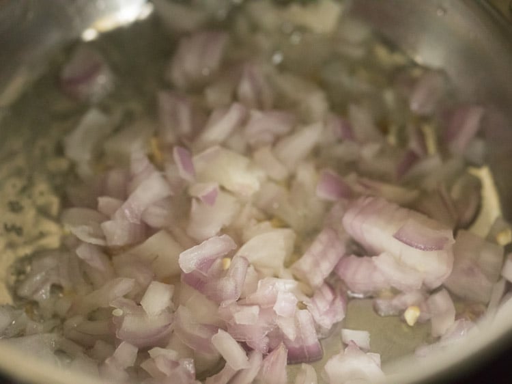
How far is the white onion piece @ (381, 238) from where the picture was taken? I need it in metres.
0.183 m
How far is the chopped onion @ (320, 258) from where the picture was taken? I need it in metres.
0.184 m
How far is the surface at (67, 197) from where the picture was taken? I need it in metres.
0.198 m
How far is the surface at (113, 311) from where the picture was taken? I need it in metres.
0.178 m
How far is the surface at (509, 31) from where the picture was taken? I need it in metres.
0.205 m
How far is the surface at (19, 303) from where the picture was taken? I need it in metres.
0.182 m
